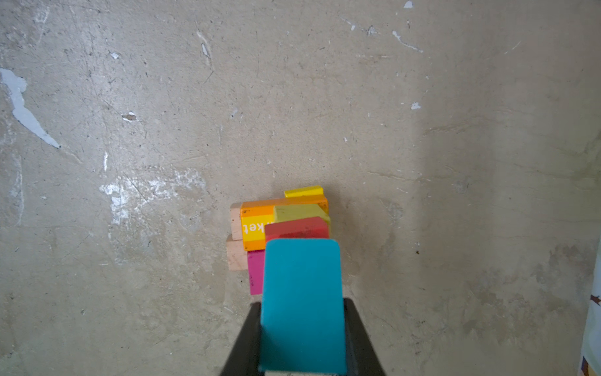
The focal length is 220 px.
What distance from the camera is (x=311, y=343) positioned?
2.78 inches

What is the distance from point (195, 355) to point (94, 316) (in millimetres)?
90

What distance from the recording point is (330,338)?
2.97 inches

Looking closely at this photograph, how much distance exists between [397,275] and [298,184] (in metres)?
0.132

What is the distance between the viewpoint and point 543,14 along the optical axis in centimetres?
19.8

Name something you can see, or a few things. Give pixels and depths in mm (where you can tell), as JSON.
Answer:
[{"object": "red block", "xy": [297, 228]}, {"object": "teal block", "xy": [302, 301], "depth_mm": 80}]

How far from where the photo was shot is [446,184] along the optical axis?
0.694 ft

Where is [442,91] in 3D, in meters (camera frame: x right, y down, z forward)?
(0.122, -0.078, 0.194)

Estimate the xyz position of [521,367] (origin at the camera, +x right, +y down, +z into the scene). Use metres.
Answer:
(0.272, 0.208, 0.278)

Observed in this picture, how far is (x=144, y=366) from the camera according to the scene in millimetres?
195

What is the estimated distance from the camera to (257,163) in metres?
0.178

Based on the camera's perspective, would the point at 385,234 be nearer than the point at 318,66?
No

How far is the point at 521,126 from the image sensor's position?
21.4cm

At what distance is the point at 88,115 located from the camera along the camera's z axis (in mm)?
153

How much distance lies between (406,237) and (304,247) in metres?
0.162

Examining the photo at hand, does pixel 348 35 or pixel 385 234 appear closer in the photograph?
pixel 348 35

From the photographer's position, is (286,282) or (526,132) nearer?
(286,282)

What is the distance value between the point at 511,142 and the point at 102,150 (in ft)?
1.152
